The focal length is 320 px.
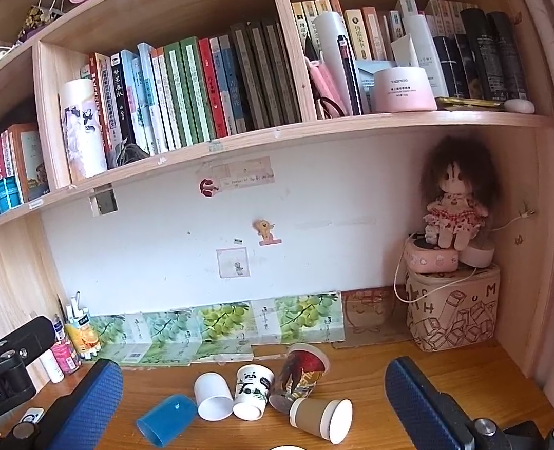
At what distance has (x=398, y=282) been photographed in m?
0.708

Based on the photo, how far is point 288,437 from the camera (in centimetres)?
43.2

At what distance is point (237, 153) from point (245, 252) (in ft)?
0.743

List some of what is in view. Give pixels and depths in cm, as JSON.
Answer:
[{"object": "red patterned cup", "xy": [298, 379], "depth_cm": 49.6}, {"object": "blue cup", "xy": [167, 419], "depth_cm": 43.8}, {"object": "brown paper cup", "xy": [321, 417], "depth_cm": 40.4}, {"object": "white cup", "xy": [213, 396], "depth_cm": 48.3}, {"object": "panda cup", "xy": [252, 392], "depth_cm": 48.7}]

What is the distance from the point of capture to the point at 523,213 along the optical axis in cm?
45.3

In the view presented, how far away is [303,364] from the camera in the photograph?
0.524 m

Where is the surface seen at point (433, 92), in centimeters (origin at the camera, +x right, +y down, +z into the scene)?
(23.6, -20.7, 40.8)

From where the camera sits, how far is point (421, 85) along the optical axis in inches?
12.94

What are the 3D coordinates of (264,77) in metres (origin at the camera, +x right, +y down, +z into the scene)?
(-0.018, -0.248, 0.491)

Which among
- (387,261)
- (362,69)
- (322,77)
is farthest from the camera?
(387,261)

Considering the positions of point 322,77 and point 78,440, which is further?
point 322,77

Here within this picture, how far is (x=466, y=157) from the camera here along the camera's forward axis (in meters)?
0.549

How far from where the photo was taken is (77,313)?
2.399 ft

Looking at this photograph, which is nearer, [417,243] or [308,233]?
[417,243]

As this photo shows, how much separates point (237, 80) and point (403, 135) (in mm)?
370

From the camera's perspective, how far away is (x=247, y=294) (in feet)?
2.451

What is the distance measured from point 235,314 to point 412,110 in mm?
616

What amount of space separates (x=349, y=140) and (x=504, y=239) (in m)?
0.390
